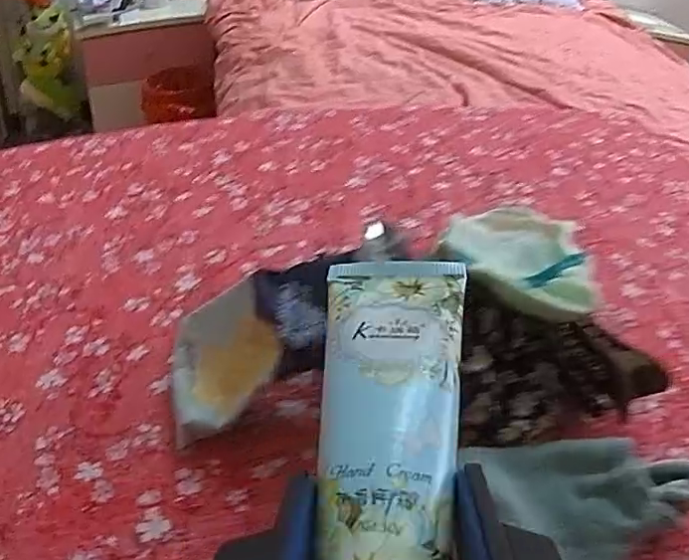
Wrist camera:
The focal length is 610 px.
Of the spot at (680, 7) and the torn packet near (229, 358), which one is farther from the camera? The more distant is the spot at (680, 7).
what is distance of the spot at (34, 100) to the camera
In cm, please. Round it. 187 cm, roughly.
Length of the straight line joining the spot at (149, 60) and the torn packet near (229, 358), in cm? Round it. The distance is about 179 cm.
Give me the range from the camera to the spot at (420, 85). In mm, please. Estimated at 1206 mm.
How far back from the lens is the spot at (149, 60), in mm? About 1759 mm.
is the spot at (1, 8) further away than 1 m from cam Yes
